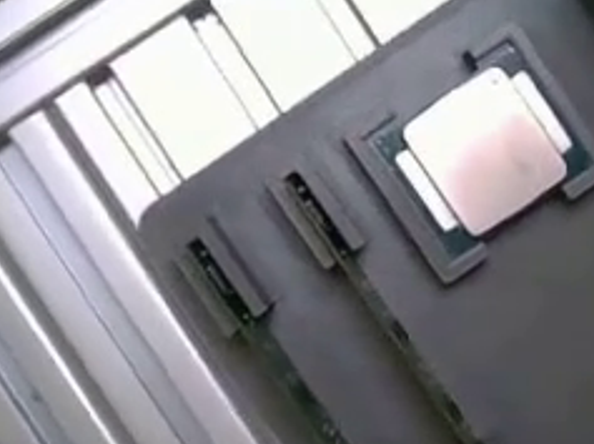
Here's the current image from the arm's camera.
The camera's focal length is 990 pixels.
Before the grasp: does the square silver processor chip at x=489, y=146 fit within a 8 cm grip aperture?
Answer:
Yes.
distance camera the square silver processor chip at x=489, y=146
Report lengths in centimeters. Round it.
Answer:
31
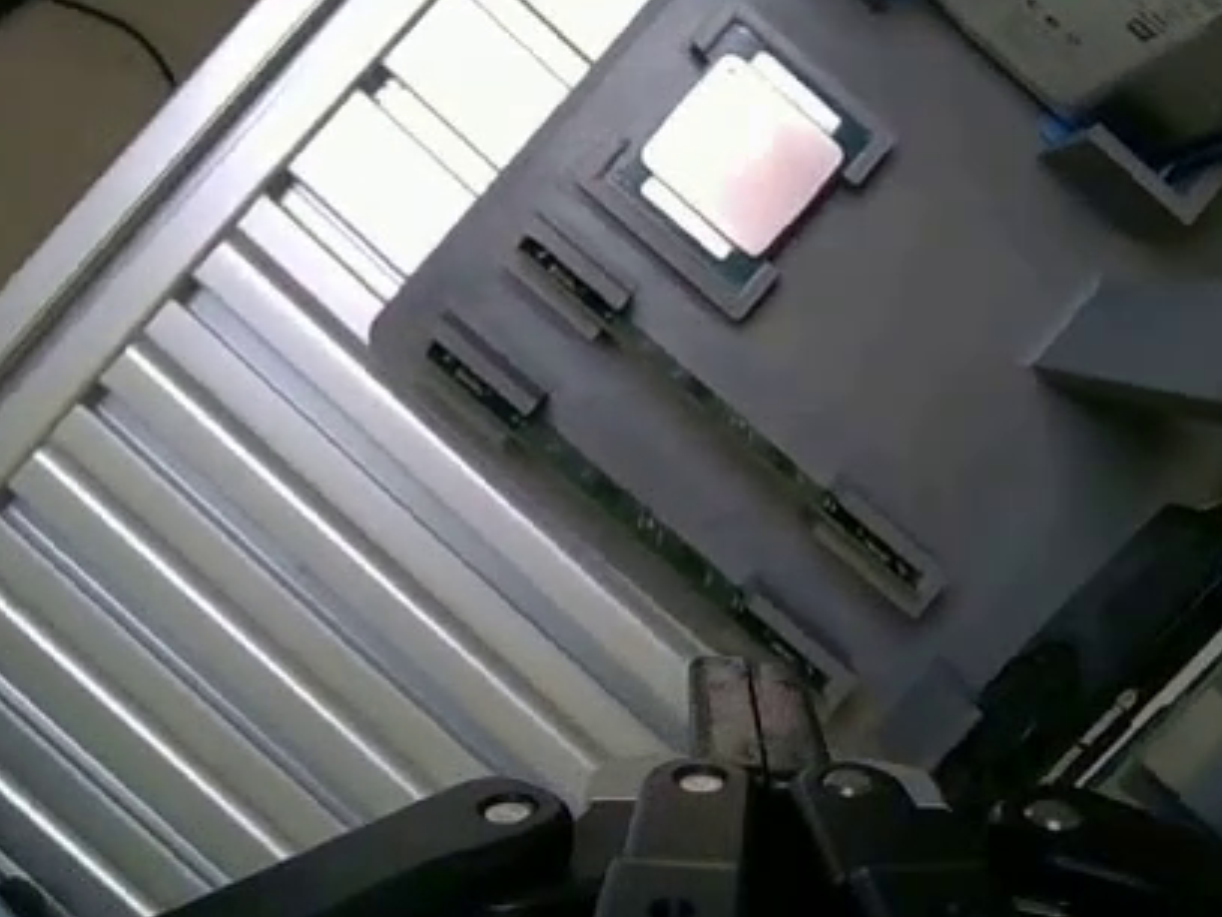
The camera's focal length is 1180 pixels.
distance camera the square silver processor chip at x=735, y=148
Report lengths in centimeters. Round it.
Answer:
31
